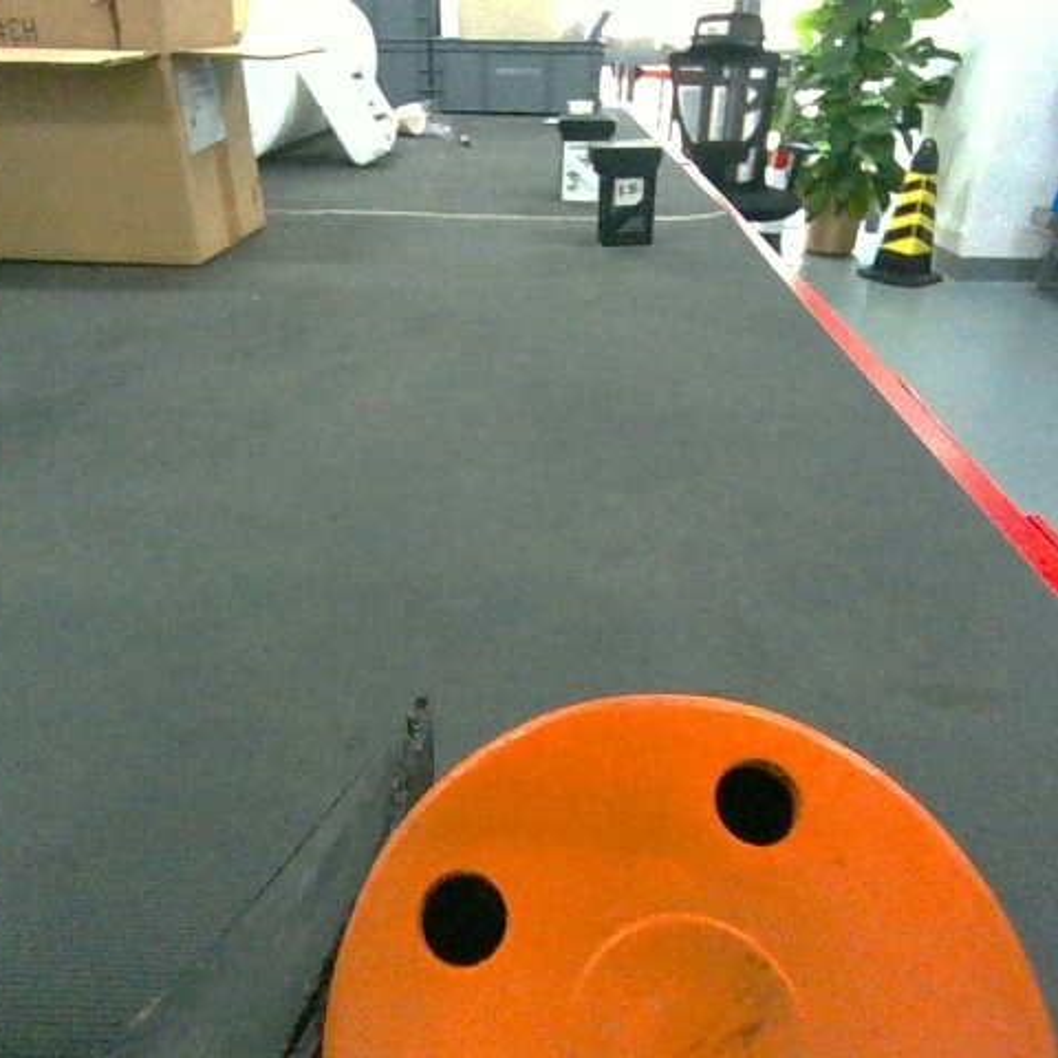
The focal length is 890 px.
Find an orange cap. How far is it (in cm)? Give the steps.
Pixel: (682, 891)
Opposite edges: (371, 876), (979, 876)
Size in the image = 979 - 371 = 608 px
Real size: about 4.9 cm
Depth = focal length * real size / size in the image = 890 * 4.9 / 608 = 7.2 cm
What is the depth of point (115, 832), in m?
0.370
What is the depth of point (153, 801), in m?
0.384
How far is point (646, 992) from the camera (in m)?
0.068
